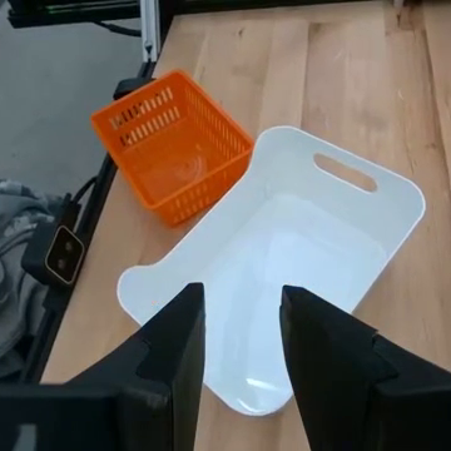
**What's the fingertip-to-target distance if the target is the orange basket located at column 179, row 148? Roughly is fine. Write numbers in words.**
Fourteen inches

**the white basket located at column 307, row 232 less than 6 inches from the end effector fingertips**
No

